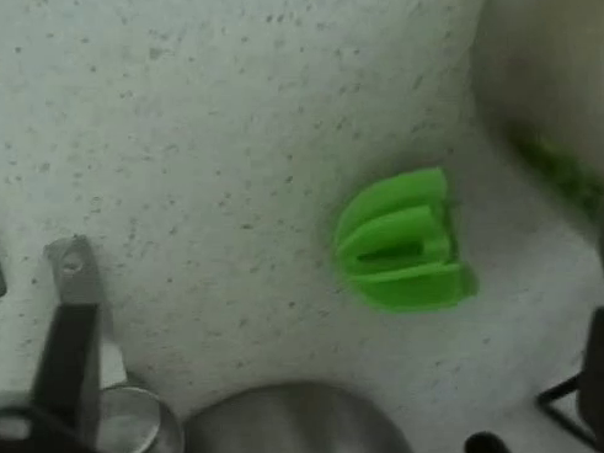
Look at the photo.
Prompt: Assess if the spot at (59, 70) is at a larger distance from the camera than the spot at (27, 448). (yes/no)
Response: yes

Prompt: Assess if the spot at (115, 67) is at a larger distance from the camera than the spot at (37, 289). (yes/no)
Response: no

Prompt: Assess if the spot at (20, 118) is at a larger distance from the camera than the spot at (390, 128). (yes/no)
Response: no

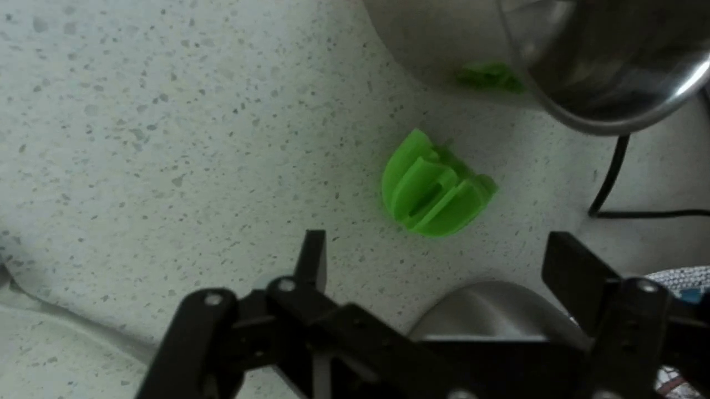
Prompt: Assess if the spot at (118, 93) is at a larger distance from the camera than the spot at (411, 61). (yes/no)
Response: no

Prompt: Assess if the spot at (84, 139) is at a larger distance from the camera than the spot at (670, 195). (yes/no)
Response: no

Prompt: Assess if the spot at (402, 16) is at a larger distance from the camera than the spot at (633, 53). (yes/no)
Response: no

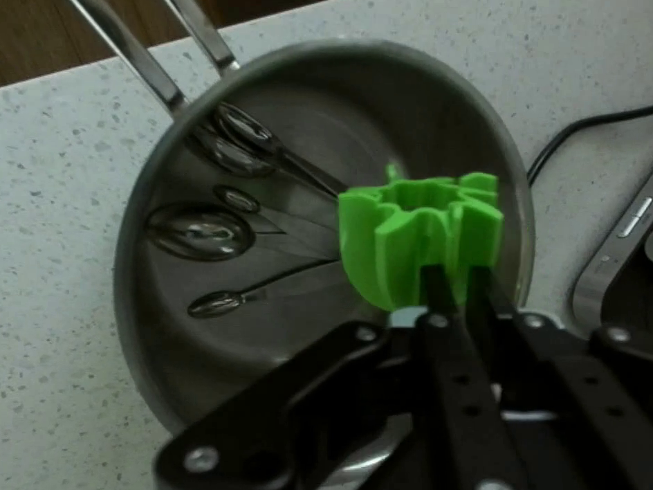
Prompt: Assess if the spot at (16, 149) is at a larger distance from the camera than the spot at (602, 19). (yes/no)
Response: no

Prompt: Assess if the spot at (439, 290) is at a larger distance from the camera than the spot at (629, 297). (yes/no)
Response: no

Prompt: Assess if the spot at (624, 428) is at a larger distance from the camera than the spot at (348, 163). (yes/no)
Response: no

